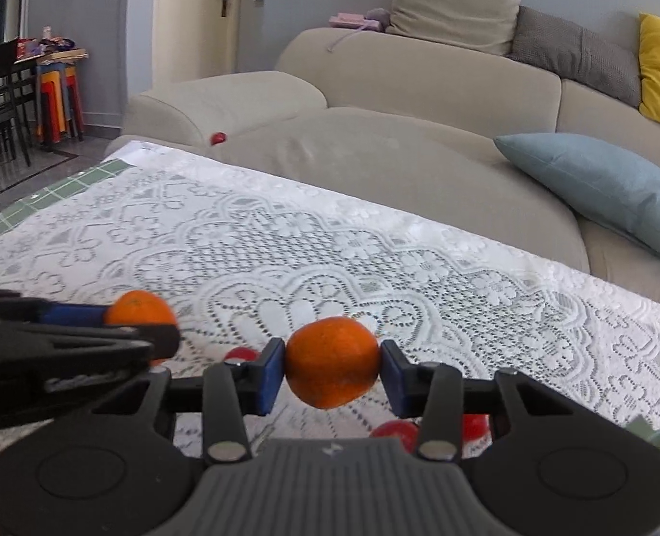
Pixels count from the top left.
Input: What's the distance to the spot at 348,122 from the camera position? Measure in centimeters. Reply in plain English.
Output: Maybe 79.0 cm.
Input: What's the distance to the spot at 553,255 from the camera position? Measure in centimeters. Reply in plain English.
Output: Maybe 43.3 cm.
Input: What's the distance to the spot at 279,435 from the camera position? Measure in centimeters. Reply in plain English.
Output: Maybe 19.9 cm.
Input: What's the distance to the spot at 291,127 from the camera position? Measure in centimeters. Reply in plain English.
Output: Maybe 73.1 cm.
